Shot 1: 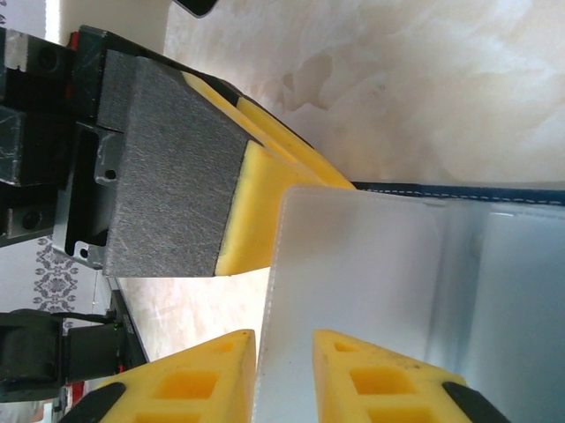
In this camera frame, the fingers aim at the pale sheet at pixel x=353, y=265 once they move up.
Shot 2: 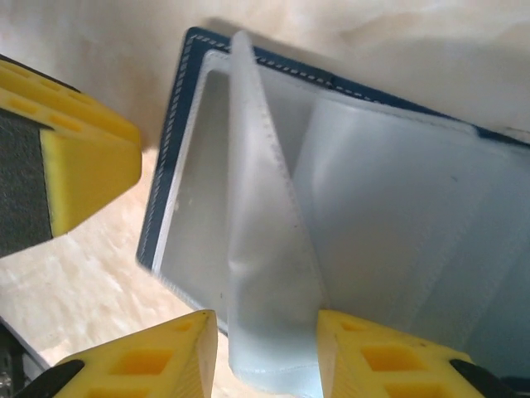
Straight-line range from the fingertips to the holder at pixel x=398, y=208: 0.050 m.
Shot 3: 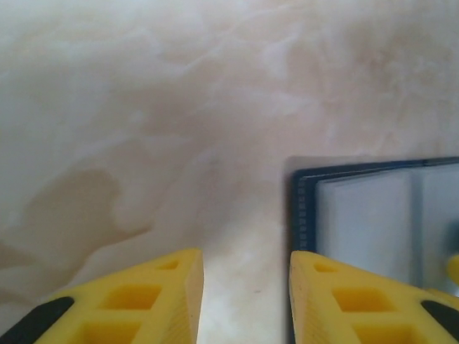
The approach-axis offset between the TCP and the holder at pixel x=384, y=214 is 0.058 m.
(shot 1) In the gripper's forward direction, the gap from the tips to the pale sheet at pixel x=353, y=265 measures 0.017 m.
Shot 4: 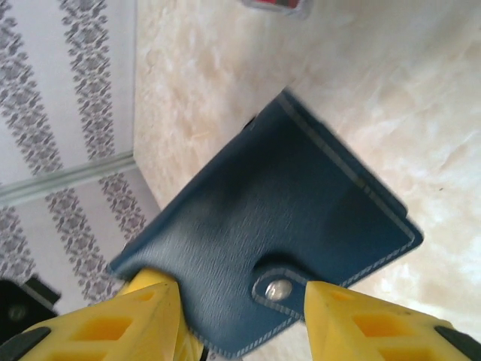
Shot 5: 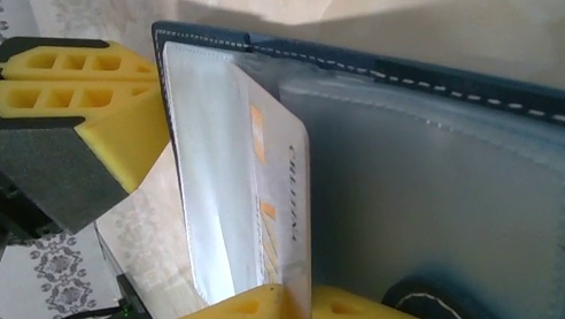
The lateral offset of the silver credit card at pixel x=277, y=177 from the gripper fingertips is 0.004 m to the left.
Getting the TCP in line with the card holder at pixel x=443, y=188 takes 0.023 m to the right and 0.033 m up.
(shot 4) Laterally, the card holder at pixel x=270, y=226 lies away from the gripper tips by 0.010 m to the right.
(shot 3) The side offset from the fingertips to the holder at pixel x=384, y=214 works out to 0.066 m to the right.
